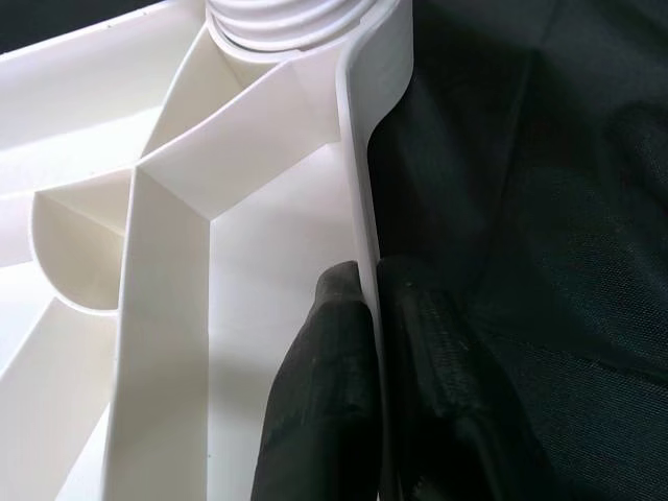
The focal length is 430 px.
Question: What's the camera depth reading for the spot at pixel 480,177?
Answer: 139 mm or so.

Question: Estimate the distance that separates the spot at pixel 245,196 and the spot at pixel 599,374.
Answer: About 122 mm, straight-line.

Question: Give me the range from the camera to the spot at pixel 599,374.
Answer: The spot at pixel 599,374 sits about 107 mm away.

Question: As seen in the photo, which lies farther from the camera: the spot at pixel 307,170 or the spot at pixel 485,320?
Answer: The spot at pixel 307,170 is further.

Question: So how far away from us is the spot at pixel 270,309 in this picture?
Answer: The spot at pixel 270,309 sits about 133 mm away.

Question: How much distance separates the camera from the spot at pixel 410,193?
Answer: 145 mm from the camera.

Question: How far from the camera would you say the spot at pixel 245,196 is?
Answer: I'd say 155 mm.

